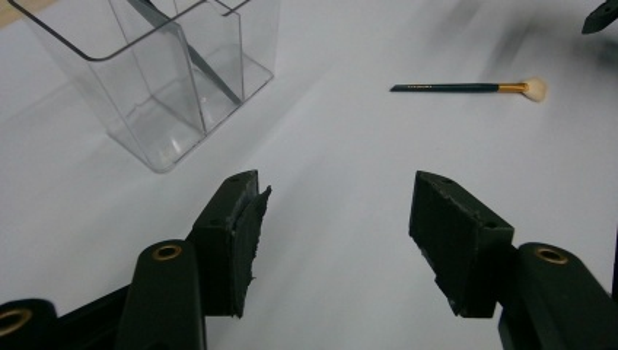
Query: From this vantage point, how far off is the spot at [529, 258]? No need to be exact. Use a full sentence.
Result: The spot at [529, 258] lies at roughly 6cm from the camera.
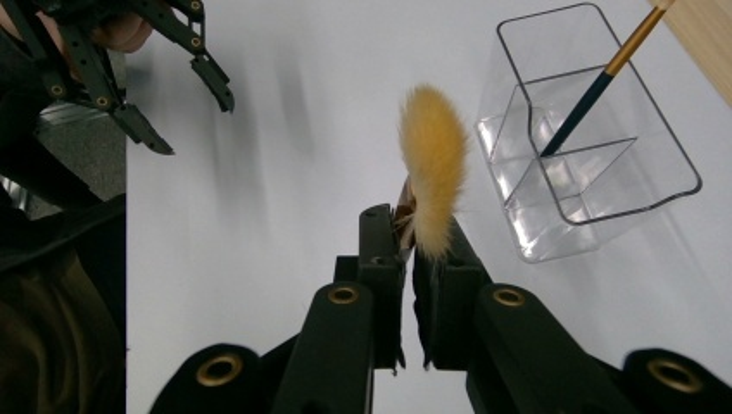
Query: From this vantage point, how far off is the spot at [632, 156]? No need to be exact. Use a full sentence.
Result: The spot at [632, 156] lies at roughly 22cm from the camera.
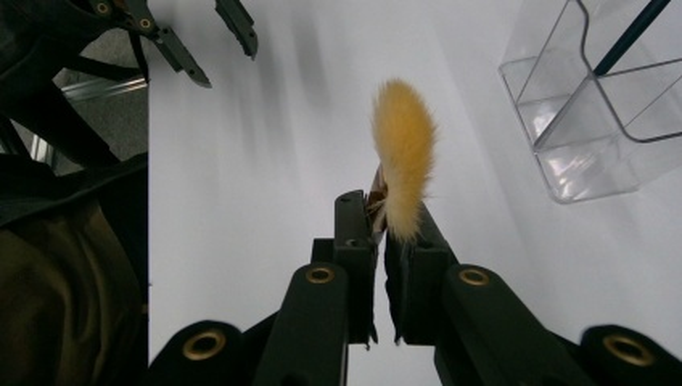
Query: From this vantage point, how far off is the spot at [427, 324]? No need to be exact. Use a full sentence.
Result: The spot at [427, 324] lies at roughly 8cm from the camera.
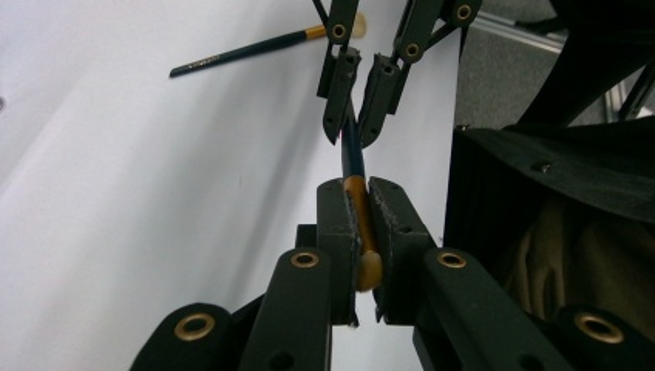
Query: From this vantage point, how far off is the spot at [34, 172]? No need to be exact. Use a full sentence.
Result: The spot at [34, 172] lies at roughly 21cm from the camera.
